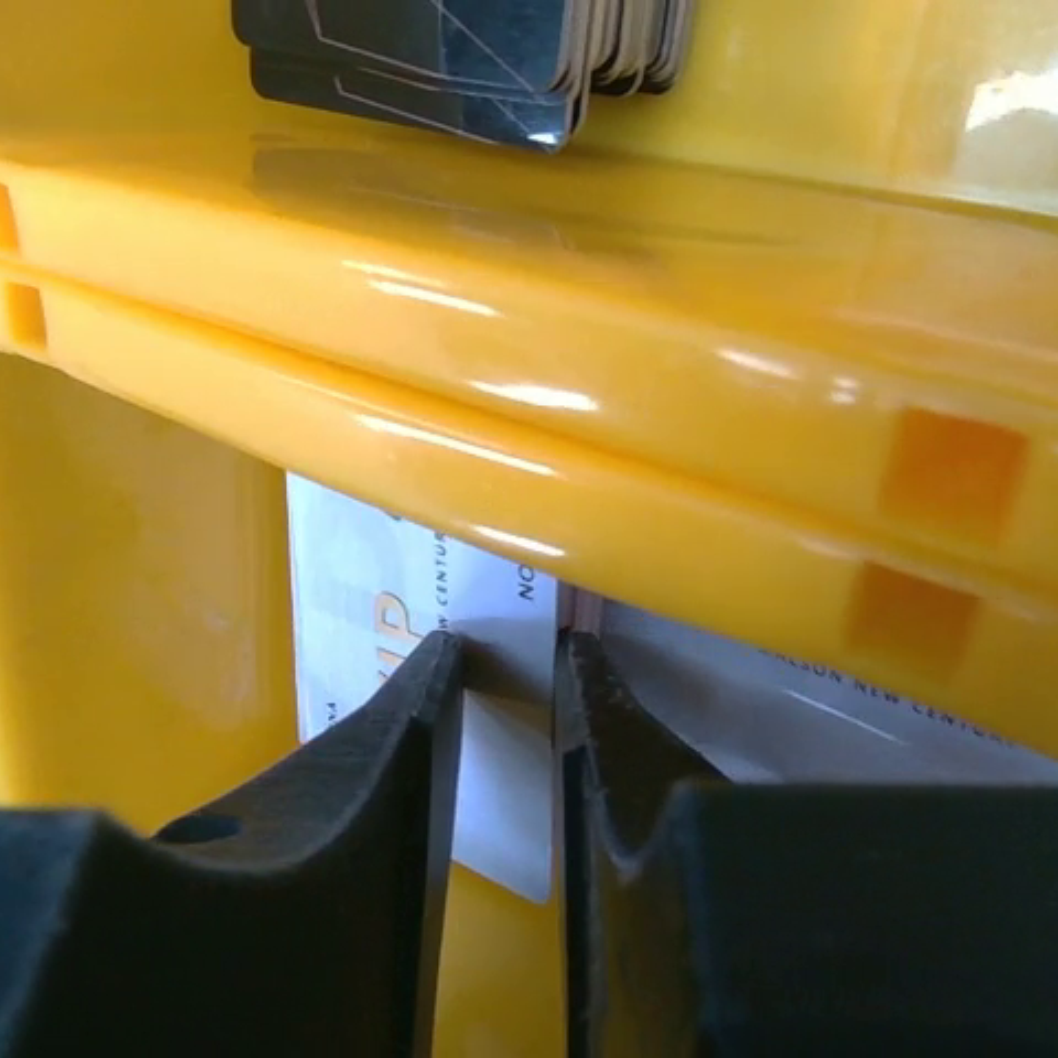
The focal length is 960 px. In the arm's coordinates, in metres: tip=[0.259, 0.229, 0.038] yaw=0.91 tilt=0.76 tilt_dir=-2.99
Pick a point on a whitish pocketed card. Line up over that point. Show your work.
Whitish pocketed card: pixel (389, 583)
Spot straight below the gripper: (506, 651)
Error right in the picture ≈ -0.018 m
Error up in the picture ≈ 0.010 m
Picture right, in the arm's axes = (cos(yaw), sin(yaw)) = (cos(0.91), sin(0.91)) = (0.614, 0.790)
Picture up, in the arm's axes = (-sin(yaw), cos(yaw)) = (-0.790, 0.614)
Move = error right × picture right + error up × picture up = -0.018 × (0.614, 0.790) + 0.010 × (-0.790, 0.614) = (-0.019, -0.008) m
Target = tip + move = (0.259, 0.229) + (-0.019, -0.008) = (0.240, 0.221) m
Distance to move = √((-0.019)² + (-0.008)²) = 0.021 m
Lined up to begin with (within 0.02 m)? 0.021 ≥ 0.02, so no
